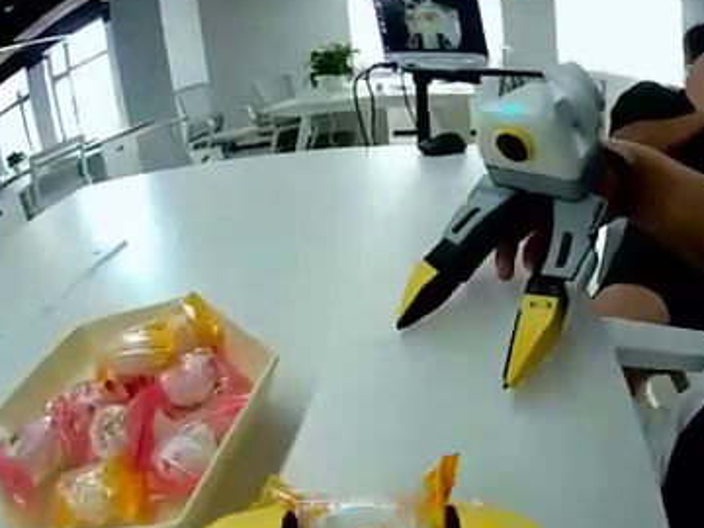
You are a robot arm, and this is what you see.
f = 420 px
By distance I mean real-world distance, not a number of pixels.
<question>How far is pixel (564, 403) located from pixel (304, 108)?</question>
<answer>The distance is about 226.6 cm.</answer>
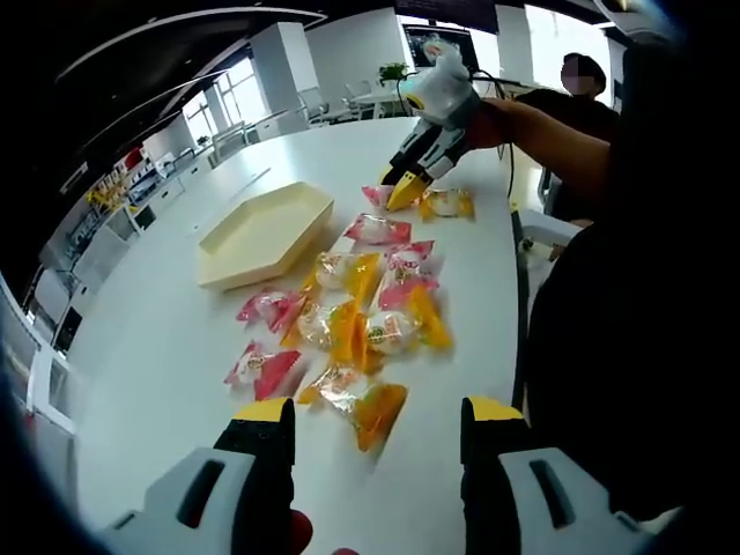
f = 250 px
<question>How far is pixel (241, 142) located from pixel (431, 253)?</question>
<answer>The distance is about 278.7 cm.</answer>
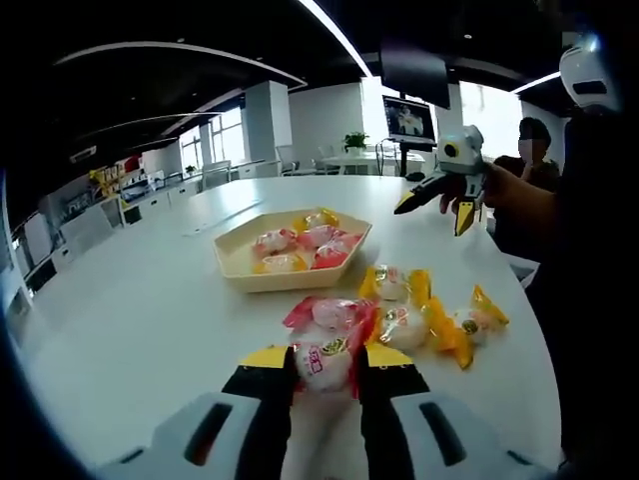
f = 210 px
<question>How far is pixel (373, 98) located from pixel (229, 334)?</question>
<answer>The distance is about 487.9 cm.</answer>
